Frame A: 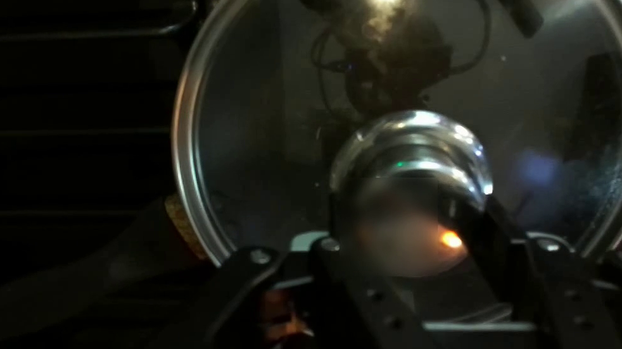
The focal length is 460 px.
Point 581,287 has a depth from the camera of 0.098m.
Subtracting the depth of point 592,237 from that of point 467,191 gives -0.045m.
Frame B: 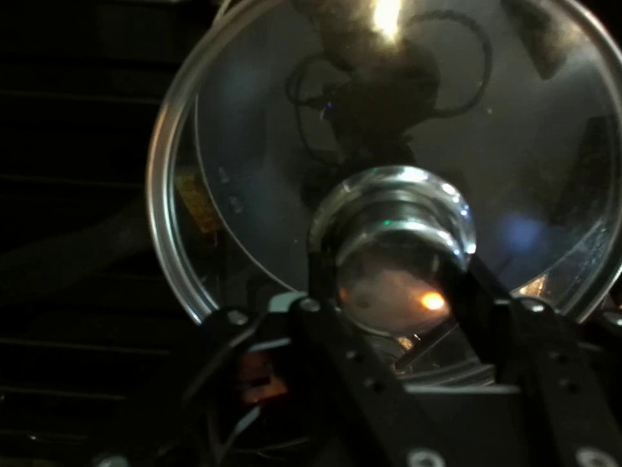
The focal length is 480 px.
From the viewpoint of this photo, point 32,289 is 0.250m away.
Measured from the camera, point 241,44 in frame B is 0.166m away.
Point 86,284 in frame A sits 0.233m from the camera.
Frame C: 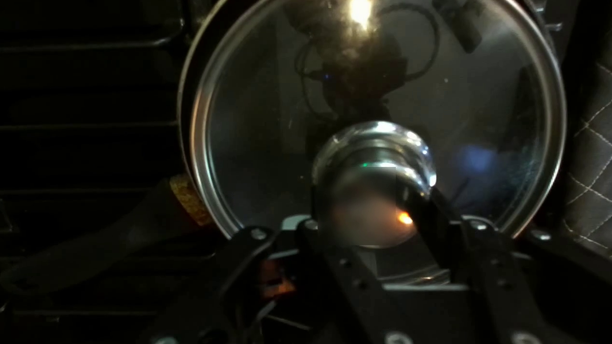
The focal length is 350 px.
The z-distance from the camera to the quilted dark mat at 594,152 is 0.259m.
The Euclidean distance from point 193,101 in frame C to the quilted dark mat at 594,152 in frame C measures 0.281m.
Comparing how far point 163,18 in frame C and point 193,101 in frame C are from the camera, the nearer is point 193,101 in frame C.
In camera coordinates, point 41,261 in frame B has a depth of 0.244m.
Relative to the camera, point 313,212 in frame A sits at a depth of 0.213m.
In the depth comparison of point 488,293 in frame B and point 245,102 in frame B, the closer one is point 488,293 in frame B.
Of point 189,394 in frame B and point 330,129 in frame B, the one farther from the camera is point 330,129 in frame B.
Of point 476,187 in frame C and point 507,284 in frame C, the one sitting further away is point 476,187 in frame C.
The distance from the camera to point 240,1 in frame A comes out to 0.173m.
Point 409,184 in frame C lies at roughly 0.149m from the camera.
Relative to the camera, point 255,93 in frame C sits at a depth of 0.184m.
